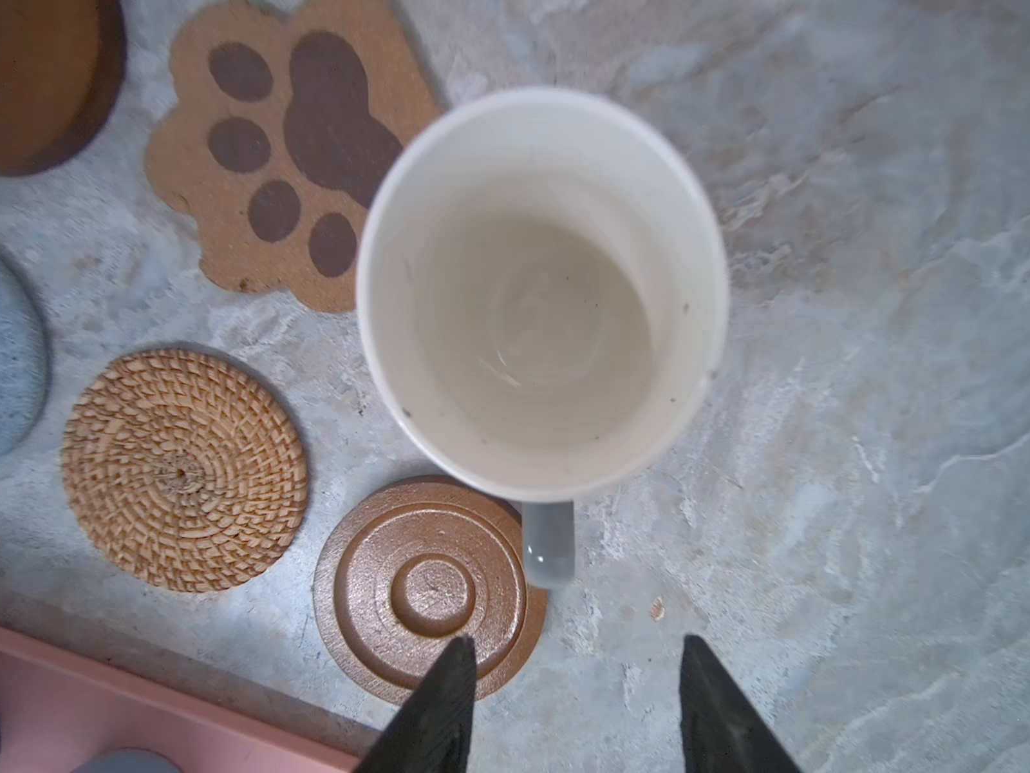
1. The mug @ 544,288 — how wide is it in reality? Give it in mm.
82 mm
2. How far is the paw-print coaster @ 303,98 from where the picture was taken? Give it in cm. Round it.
18 cm
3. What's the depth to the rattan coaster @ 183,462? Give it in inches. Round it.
8 in
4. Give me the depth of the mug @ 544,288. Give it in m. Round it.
0.19 m
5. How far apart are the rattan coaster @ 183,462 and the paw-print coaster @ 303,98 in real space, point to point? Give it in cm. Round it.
16 cm
